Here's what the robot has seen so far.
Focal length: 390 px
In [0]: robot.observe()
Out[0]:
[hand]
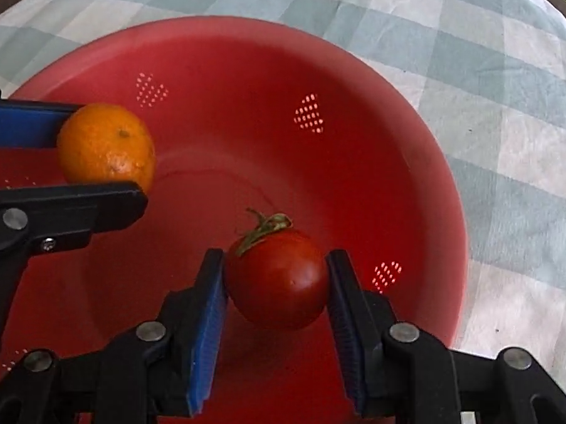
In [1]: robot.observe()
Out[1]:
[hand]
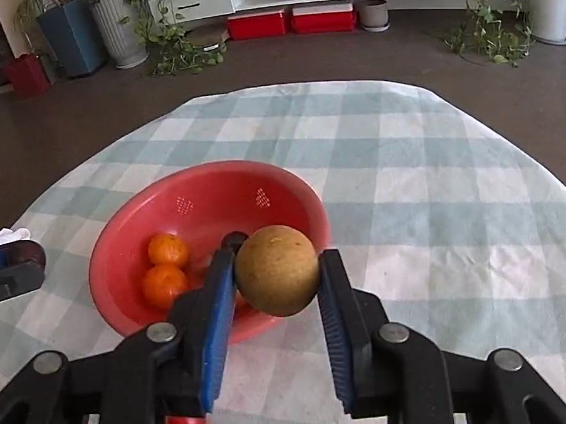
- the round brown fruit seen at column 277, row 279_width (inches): 1
